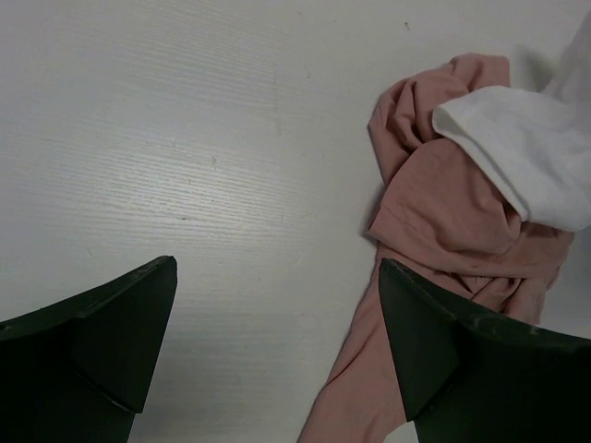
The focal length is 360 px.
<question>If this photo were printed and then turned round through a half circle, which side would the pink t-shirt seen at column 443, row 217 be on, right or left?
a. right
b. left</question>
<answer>b.</answer>
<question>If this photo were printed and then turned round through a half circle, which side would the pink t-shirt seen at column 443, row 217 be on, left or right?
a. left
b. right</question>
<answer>a.</answer>
